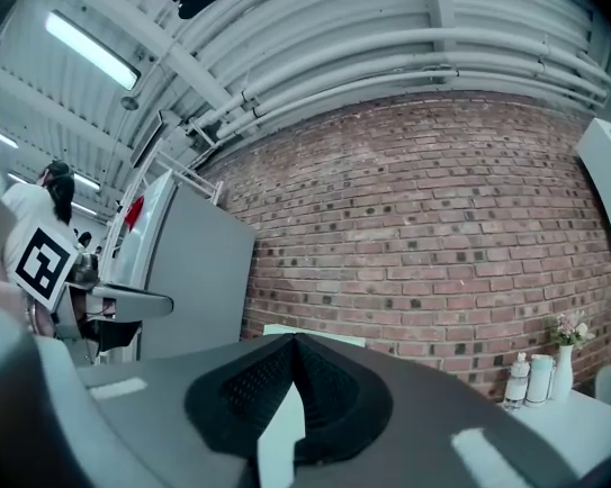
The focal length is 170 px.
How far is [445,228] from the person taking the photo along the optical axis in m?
0.595

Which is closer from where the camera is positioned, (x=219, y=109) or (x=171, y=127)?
(x=219, y=109)

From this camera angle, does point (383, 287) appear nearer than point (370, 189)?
Yes

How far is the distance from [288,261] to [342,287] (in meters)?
0.308

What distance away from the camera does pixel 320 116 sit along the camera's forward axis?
1166 millimetres

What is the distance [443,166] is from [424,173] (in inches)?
4.36

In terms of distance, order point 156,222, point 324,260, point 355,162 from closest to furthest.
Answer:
point 156,222, point 324,260, point 355,162

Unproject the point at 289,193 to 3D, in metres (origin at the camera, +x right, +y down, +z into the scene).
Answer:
(-0.095, -0.308, 1.014)

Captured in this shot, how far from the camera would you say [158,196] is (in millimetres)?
463

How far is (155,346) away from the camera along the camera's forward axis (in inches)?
15.59

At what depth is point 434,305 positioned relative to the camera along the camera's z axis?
532mm

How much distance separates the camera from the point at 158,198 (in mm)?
455

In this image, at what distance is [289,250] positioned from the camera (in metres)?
0.883

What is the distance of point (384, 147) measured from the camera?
2.734ft

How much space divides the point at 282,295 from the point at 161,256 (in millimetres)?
558

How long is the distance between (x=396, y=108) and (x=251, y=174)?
3.806ft

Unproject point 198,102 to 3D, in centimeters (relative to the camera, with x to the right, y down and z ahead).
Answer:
(-110.4, -151.8, 129.9)

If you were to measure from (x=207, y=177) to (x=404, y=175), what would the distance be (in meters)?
1.895

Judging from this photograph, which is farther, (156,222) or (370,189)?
(370,189)

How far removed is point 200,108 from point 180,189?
1656mm

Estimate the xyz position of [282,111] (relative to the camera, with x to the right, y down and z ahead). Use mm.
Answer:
(-159, -1017, 1109)

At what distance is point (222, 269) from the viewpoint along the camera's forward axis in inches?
27.76

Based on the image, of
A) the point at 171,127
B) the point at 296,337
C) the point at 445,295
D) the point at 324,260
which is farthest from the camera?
the point at 171,127
